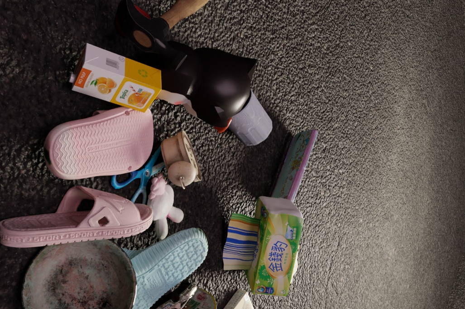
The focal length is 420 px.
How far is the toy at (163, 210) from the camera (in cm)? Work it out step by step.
Edge pixels: (152, 178), (167, 233)
Real size: about 10.1 cm
Size in the image = sqrt((167 - 152)^2 + (233 - 178)^2) = 57 px
Distance from the camera = focal length * real size / size in the image = 420 * 10.1 / 57 = 74.4 cm
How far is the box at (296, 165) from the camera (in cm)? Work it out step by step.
Edge pixels: (306, 130), (282, 198)
Real size: about 17.6 cm
Size in the image = sqrt((306 - 282)^2 + (198 - 130)^2) = 72 px
Distance from the camera = focal length * real size / size in the image = 420 * 17.6 / 72 = 102.7 cm
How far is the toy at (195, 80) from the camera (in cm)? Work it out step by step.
Edge pixels: (136, 59), (251, 89)
Real size: about 19.8 cm
Size in the image = sqrt((251 - 136)^2 + (89 - 59)^2) = 119 px
Distance from the camera = focal length * real size / size in the image = 420 * 19.8 / 119 = 69.9 cm
